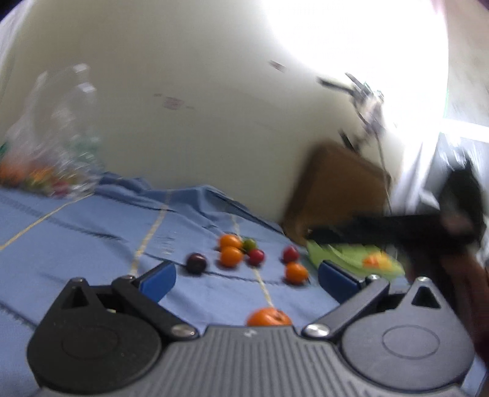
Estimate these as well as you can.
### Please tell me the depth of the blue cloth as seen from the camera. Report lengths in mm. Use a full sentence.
The blue cloth sits 240 millimetres from the camera.

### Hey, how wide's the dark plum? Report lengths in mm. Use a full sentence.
Measured across, the dark plum comes to 25 millimetres.

